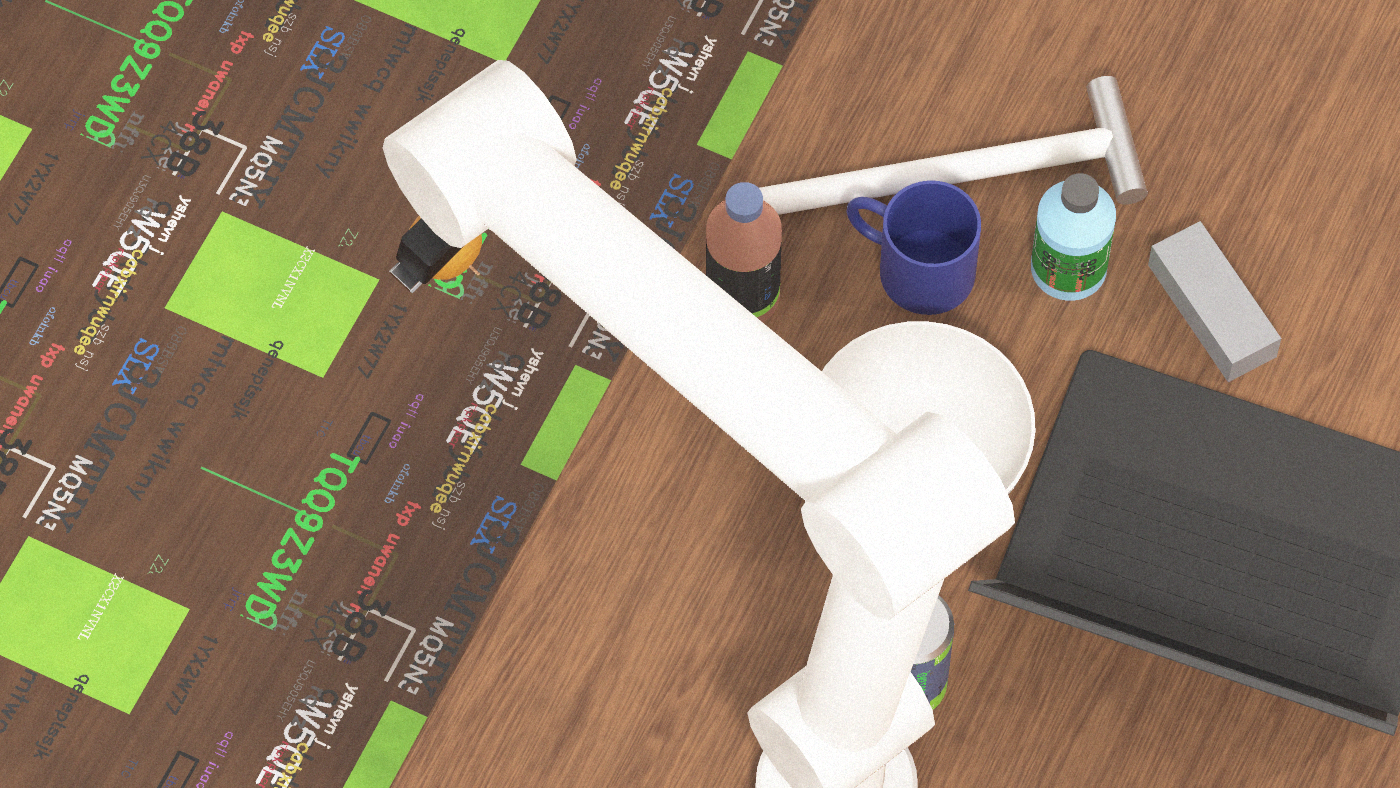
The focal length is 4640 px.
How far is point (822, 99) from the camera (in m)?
3.934
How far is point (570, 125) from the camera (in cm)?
461.3
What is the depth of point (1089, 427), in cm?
378.6
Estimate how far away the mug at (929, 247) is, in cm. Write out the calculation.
True size ≈ 10.6 cm
Edge pixels: (901, 190), (958, 304)
Size in the image = √((958 - 901)² + (304 - 190)²) = 127 px
Depth = focal length × true size / size in the image = 4640 × 10.6 / 127 = 387.3 cm
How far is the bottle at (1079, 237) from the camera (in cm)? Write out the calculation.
True size ≈ 6.3 cm
Edge pixels: (1035, 230), (1111, 243)
Size in the image = √((1111 - 1035)² + (243 - 230)²) = 77 px
Depth = focal length × true size / size in the image = 4640 × 6.3 / 77 = 379.6 cm
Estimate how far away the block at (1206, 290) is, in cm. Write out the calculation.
True size ≈ 13.2 cm
Edge pixels: (1170, 236), (1258, 366)
Size in the image = √((1258 - 1170)² + (366 - 236)²) = 157 px
Depth = focal length × true size / size in the image = 4640 × 13.2 / 157 = 390.1 cm
